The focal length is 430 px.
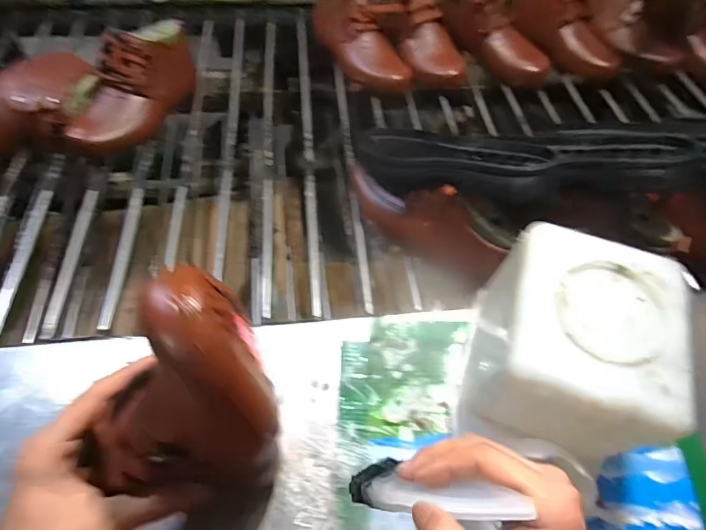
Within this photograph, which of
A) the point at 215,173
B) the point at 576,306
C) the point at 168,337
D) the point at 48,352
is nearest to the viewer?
the point at 168,337

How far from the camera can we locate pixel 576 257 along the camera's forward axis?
0.36 metres

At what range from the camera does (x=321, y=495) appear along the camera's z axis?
40.5 cm

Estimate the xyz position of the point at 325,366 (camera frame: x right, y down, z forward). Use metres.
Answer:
(-0.030, 0.110, 0.464)

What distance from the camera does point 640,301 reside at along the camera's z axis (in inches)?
13.23

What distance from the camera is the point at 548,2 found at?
0.86m

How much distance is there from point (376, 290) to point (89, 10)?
3.050ft

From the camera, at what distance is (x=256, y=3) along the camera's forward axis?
96.8 centimetres

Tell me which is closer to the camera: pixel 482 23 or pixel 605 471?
pixel 605 471

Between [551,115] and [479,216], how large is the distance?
1.439 feet

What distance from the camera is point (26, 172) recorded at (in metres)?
0.67

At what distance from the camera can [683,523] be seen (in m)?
0.41

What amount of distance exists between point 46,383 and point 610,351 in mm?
562

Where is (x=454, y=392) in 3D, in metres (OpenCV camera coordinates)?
(0.105, 0.133, 0.446)

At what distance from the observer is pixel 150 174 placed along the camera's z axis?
2.398 feet

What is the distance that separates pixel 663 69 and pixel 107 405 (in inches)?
44.53

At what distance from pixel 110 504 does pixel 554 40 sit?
1.03m

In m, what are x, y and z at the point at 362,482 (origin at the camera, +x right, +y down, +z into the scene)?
(0.007, 0.162, 0.317)

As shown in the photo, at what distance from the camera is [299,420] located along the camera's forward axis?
0.44 m

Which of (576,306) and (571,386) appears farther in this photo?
(576,306)

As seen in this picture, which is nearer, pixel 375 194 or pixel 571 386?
pixel 571 386

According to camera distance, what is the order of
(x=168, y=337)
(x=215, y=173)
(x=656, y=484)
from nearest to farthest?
(x=168, y=337) → (x=656, y=484) → (x=215, y=173)

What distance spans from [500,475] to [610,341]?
0.470 feet
